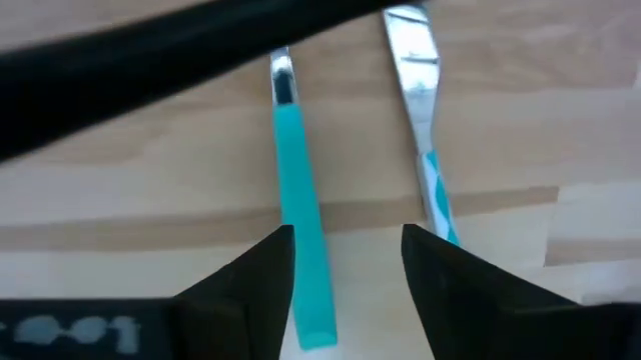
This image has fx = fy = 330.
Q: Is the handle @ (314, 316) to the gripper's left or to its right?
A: Left.
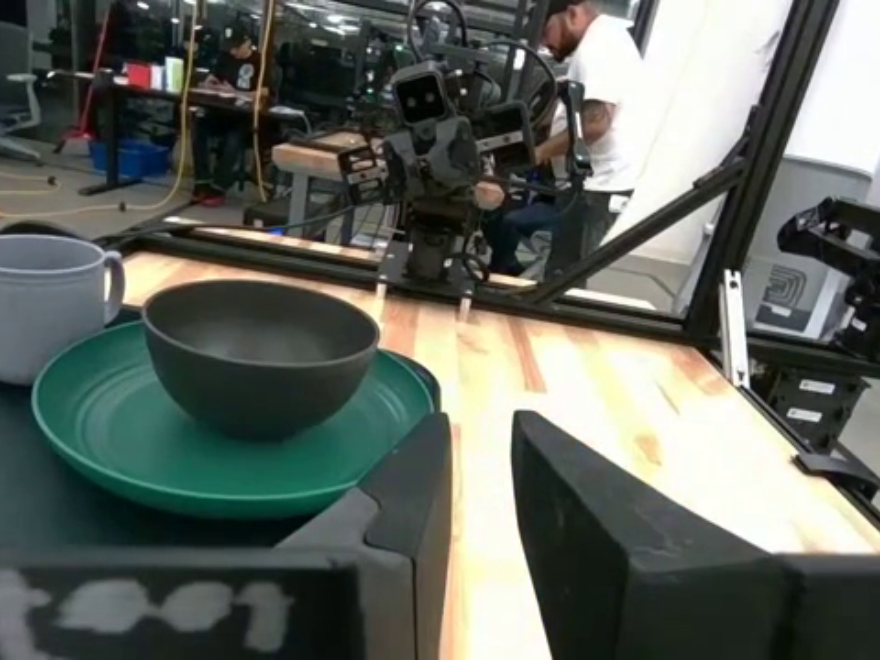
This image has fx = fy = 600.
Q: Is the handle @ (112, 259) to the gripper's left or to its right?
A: Left.
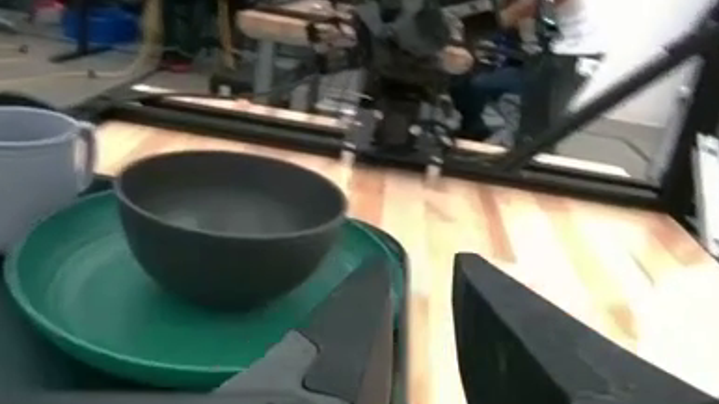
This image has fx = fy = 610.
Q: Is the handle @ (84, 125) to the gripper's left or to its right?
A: Left.
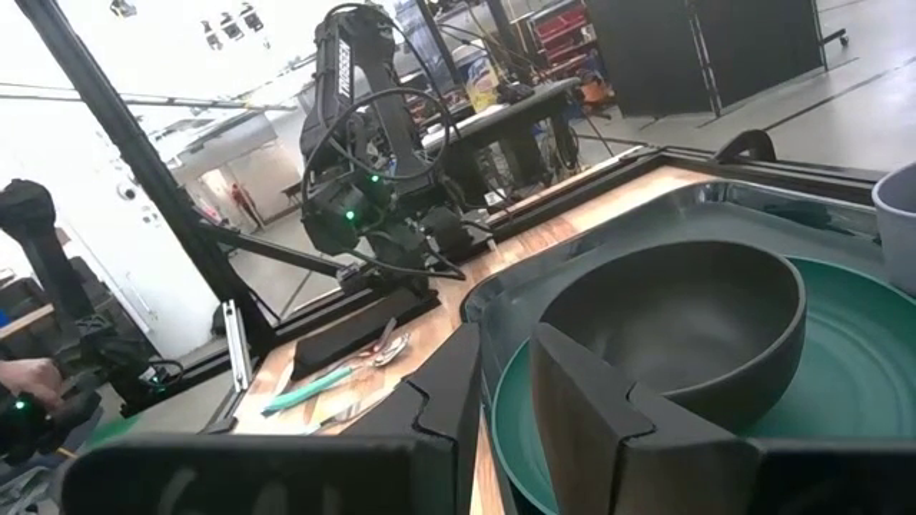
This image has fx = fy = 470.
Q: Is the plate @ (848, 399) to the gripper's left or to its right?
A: Right.
